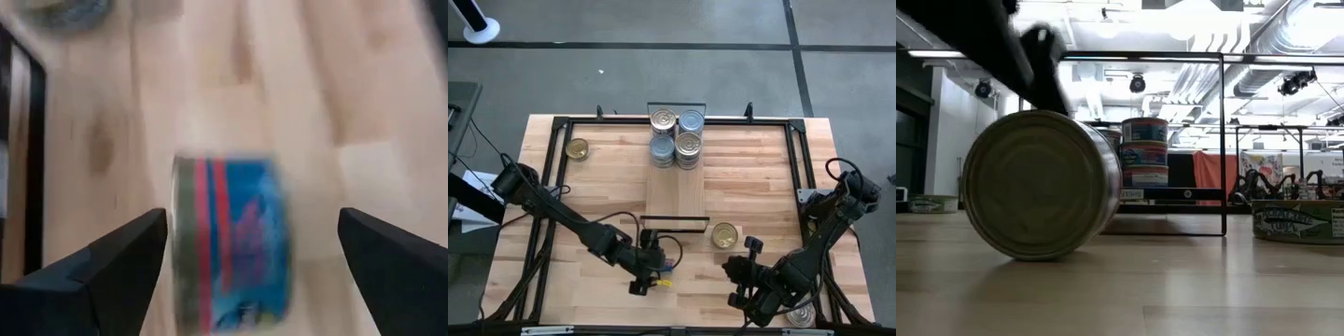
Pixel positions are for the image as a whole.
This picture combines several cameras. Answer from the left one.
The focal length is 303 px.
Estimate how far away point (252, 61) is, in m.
0.216
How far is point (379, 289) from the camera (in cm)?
8.3
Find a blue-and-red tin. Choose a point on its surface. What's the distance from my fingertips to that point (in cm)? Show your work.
Where the fingertips would meet: pixel (256, 223), depth: about 11.0 cm
Blue-and-red tin: pixel (229, 245), depth: about 11.3 cm
Ahead = object depth - fingertip depth = 11.3 - 11.0 = 0.3 cm
Right of the fingertips: about -1.0 cm
Down from the fingertips: about 0.9 cm
Distance = sqrt(ahead^2 + right^2 + down^2) = sqrt(0.3^2 + (-1.0)^2 + 0.9^2) = 1.4 cm
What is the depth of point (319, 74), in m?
0.214
